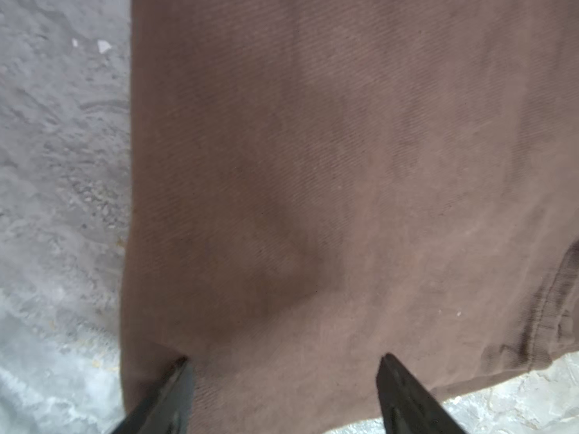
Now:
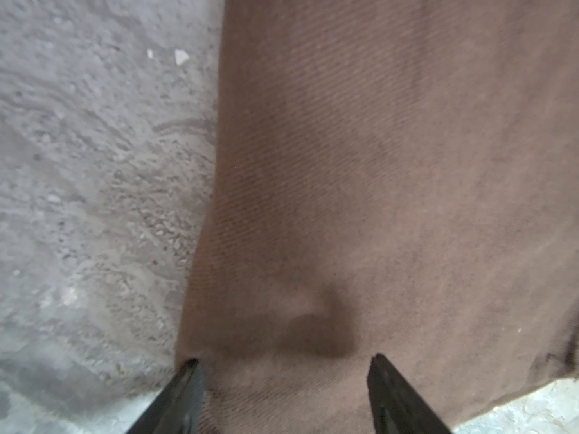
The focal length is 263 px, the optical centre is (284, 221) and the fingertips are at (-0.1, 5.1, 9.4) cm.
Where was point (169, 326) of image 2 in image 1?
[100, 287]
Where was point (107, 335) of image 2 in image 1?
[39, 290]
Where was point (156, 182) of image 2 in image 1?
[83, 154]
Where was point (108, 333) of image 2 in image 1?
[40, 288]
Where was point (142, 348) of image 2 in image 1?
[74, 306]
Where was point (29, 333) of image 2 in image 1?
out of view
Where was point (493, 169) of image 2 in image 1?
[403, 152]
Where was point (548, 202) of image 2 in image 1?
[468, 188]
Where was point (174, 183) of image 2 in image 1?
[101, 156]
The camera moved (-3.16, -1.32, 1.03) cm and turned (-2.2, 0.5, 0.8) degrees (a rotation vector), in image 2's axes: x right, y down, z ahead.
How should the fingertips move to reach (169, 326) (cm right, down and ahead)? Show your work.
Match in image 1: (100, 287)
Lens distortion: small
Corrected for the turn = (100, 287) rotated by (2.2, -0.5, -0.8) degrees = (99, 279)
Disparity in x = 99 - 169 = -70 px
Pixels from centre = 99 - 284 = -185 px
Depth = (focal length · move right - pixels from centre · move ahead) / disparity = (263 · (-3.16) - (-185) · 1.03) / (-70) = (-831.08 - (-190.55)) / (-70) = -640.53 / (-70) = 9.2 cm
Right of the camera ≈ -4.0 cm
Down from the camera ≈ 3.4 cm
From the fingertips = (right, down, depth) - fingertips = (-4.0, 3.4, 9.2) - (-0.1, 5.1, 9.4) = (-3.9, -1.7, -0.2) cm
Between the fingers? maybe
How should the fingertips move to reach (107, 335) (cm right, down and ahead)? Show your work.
Match in image 1: (39, 290)
Lens distortion: small
Corrected for the turn = (39, 290) rotated by (2.2, -0.5, -0.8) degrees = (38, 283)
Disparity in x = 38 - 107 = -69 px
Pixels from centre = 38 - 284 = -246 px
Depth = (focal length · move right - pixels from centre · move ahead) / disparity = (263 · (-3.16) - (-246) · 1.03) / (-69) = (-831.08 - (-253.38)) / (-69) = -577.7 / (-69) = 8.4 cm
Right of the camera ≈ -5.6 cm
Down from the camera ≈ 3.4 cm
From the fingertips = (right, down, depth) - fingertips = (-5.6, 3.4, 8.4) - (-0.1, 5.1, 9.4) = (-5.5, -1.7, -1.0) cm
Between the fingers? no
